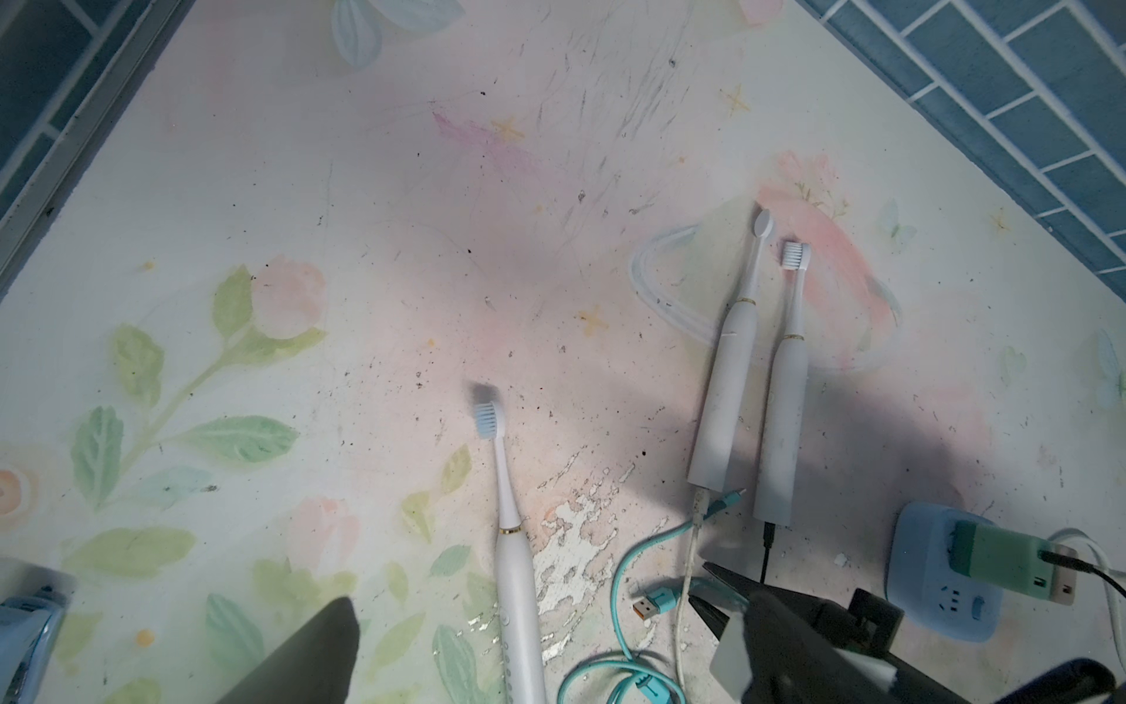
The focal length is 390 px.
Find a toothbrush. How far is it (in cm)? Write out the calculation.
Location: (740, 324)
Edges: (704, 488), (761, 211)
Size in pixels = sqrt((761 - 704)**2 + (488 - 211)**2) = 283 px
Real size ~ 21.6 cm
Depth = focal length * real size / size in pixels = 390 * 21.6 / 283 = 29.8 cm
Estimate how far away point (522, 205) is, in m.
0.27
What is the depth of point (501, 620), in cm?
24.6
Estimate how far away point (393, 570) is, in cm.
24.1
